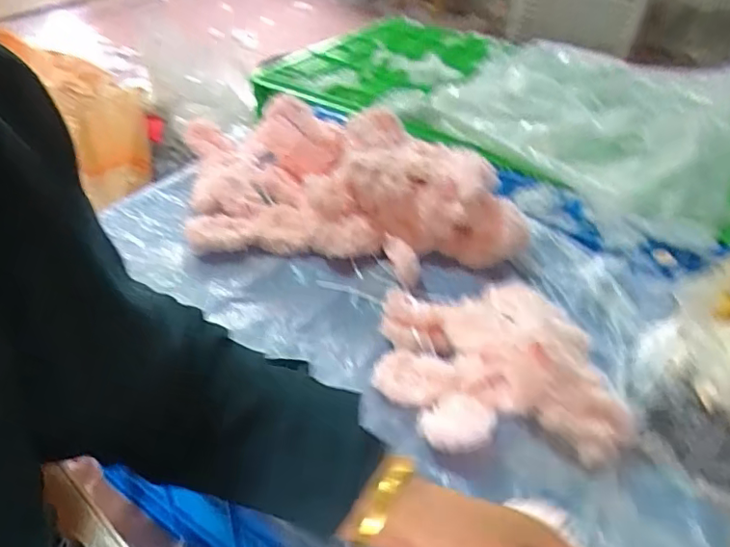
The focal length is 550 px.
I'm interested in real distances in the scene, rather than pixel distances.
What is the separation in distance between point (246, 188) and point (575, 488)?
545mm

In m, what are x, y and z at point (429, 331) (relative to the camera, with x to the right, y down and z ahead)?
(0.073, 0.066, 0.630)

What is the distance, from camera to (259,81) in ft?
3.877

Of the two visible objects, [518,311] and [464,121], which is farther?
[464,121]

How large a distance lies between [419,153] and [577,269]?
0.269 meters

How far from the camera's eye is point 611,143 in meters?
1.008

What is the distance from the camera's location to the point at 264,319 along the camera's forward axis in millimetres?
648

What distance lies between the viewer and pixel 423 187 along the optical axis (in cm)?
73.6

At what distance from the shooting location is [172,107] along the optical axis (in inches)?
40.88

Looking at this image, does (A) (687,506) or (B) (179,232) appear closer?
(A) (687,506)

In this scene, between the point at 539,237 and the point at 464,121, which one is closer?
the point at 539,237

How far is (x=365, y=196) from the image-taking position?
29.08 inches

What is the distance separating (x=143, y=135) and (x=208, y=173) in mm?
320

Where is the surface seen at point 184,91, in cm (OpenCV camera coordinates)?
(-31.5, -31.9, 95.1)

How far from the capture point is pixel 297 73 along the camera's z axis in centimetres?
118.1

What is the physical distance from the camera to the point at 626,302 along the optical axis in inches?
29.47

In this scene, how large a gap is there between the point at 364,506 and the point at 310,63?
1.092 m

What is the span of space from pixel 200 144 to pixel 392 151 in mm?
312

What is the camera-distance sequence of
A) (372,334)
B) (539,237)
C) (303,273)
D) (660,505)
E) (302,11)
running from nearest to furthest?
1. (660,505)
2. (372,334)
3. (303,273)
4. (539,237)
5. (302,11)

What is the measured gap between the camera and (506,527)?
32.0 centimetres

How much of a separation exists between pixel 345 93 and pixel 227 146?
34.8 centimetres

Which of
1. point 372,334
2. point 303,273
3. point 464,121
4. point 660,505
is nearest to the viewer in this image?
point 660,505

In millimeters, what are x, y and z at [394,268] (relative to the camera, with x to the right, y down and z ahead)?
(38, -7, 727)
